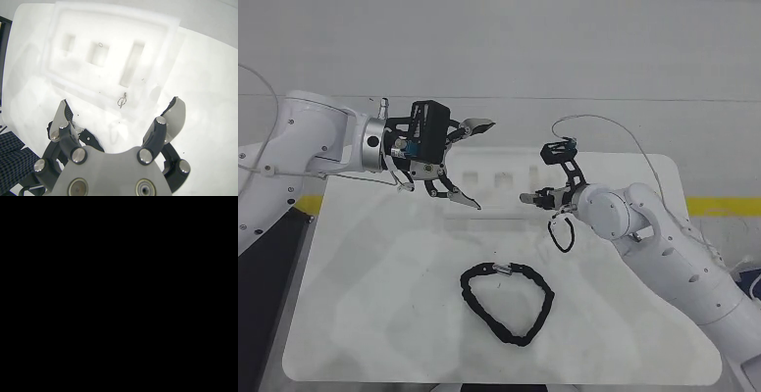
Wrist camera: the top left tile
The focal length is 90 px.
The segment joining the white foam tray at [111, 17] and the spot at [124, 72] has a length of 13 cm.
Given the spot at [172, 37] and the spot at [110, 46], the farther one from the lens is the spot at [110, 46].
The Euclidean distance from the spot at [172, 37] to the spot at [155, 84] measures 10 cm.
